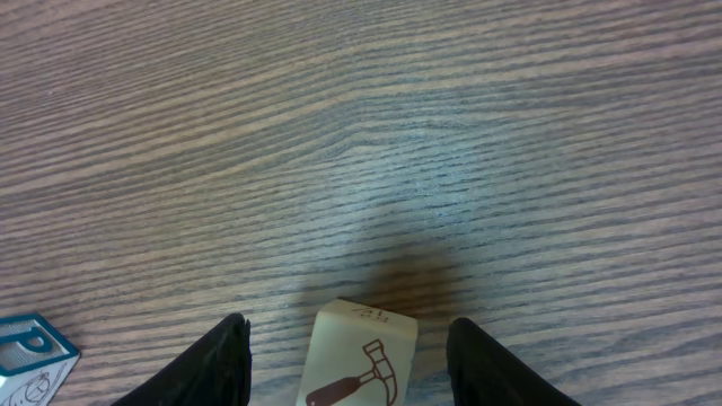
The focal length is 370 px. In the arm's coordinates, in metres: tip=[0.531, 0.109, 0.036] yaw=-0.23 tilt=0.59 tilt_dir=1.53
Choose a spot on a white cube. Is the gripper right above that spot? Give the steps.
White cube: at (38, 355)
Spot straight below the gripper: (361, 328)
Error right in the image ≈ -0.123 m
Error up in the image ≈ -0.018 m
Image right, in the arm's axes = (cos(yaw), sin(yaw)) = (cos(-0.23), sin(-0.23)) = (0.974, -0.228)
Image up, in the arm's axes = (-sin(yaw), cos(yaw)) = (0.228, 0.974)
Move = error right × image right + error up × image up = -0.123 × (0.974, -0.228) + (-0.018) × (0.228, 0.974) = (-0.124, 0.011) m
Goal = tip + move = (0.531, 0.109) + (-0.124, 0.011) = (0.407, 0.120) m
Distance to move = √((-0.124)² + 0.011²) = 0.124 m
Lined up (within 0.02 m)? 0.124 ≥ 0.02, so no
